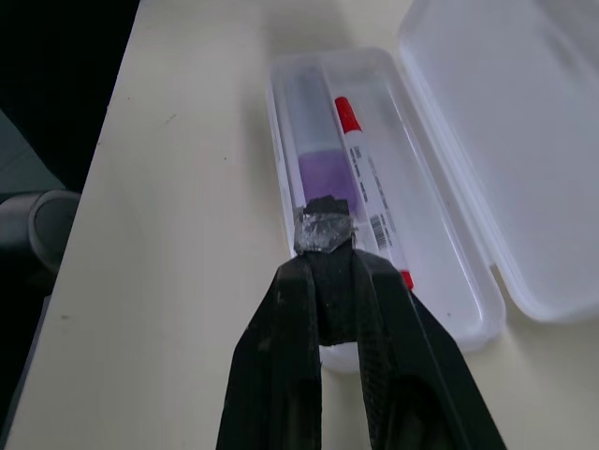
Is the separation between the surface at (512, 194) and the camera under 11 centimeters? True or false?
False.

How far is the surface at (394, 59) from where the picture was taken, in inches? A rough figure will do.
10

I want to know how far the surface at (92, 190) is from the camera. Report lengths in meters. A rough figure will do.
0.21

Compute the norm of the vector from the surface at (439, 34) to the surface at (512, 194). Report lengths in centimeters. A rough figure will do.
11

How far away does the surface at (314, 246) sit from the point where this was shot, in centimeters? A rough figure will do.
10

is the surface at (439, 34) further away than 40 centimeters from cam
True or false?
False.

